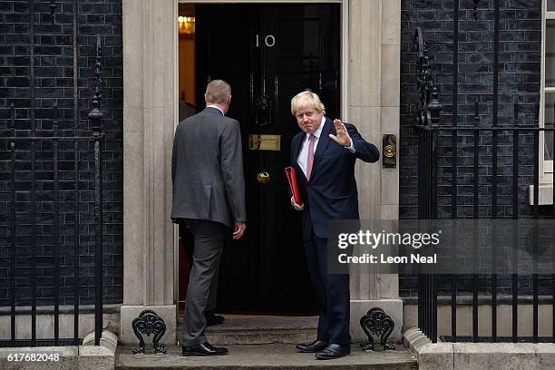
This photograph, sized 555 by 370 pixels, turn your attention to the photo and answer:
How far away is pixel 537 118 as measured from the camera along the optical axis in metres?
7.97

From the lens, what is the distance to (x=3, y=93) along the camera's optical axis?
8.74m

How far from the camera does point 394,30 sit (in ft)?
28.9

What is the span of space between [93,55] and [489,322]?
11.5 feet

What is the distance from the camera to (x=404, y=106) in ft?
29.3

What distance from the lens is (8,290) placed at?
8805 millimetres

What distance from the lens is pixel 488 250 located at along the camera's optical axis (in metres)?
9.00

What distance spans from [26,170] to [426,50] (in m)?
2.98

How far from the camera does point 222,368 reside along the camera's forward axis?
8.09 metres

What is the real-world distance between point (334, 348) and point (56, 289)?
6.27 ft

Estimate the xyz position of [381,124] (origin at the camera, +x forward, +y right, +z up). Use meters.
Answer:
(8.84, 0.76, 0.44)

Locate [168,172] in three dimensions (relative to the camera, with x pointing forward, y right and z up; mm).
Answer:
(8805, -792, 89)

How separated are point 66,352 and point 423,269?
2522 mm

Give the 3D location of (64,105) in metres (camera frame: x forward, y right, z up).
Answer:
(8.77, -1.53, 0.57)

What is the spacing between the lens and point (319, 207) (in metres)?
8.28

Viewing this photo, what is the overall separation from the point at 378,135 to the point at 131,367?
2429 mm

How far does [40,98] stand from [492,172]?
3.26 metres

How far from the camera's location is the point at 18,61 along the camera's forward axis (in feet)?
28.7
